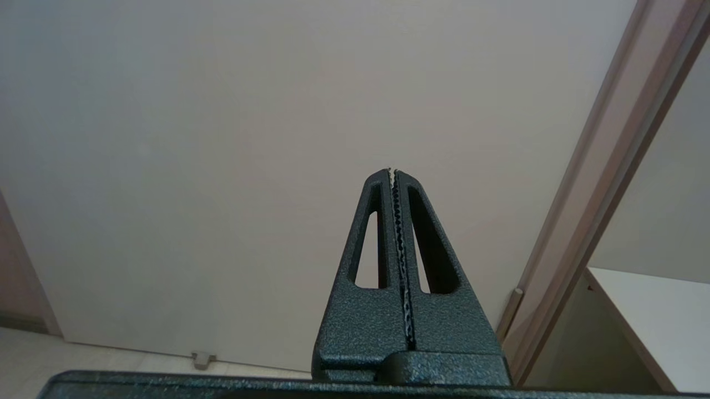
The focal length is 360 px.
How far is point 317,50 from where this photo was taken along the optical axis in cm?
46.0

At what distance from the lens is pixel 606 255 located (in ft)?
1.918

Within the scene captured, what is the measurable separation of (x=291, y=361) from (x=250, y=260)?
0.279m

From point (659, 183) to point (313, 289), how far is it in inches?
22.44

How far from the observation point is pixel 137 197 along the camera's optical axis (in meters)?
0.604

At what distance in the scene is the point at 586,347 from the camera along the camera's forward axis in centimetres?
70.0

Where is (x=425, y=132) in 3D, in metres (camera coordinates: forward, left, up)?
(0.503, -0.099, 0.099)

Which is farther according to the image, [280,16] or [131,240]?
[131,240]

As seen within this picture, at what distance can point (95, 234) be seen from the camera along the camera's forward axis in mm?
656

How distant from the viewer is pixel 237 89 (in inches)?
19.55

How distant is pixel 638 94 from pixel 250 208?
576 millimetres

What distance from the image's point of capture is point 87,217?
0.639 meters

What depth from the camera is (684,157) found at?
19.48 inches

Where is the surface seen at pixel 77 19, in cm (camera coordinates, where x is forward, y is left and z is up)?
(47.5, 37.0, 24.5)

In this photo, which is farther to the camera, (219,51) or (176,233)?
(176,233)

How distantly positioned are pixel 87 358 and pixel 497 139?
2.979 feet

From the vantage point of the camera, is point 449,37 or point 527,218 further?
point 527,218

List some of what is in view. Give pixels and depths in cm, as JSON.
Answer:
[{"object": "door stop", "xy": [202, 359], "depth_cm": 77.5}]
